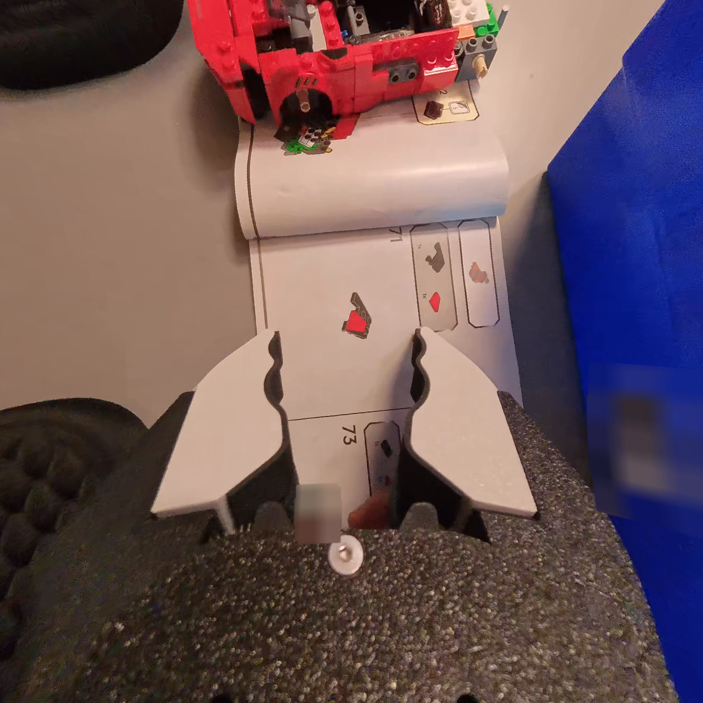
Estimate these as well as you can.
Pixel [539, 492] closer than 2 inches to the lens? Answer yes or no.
no
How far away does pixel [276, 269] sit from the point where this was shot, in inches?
5.9
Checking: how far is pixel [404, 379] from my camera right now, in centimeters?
14.5
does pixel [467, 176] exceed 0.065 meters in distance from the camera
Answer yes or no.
yes
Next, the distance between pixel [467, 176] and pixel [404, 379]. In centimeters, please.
10.1
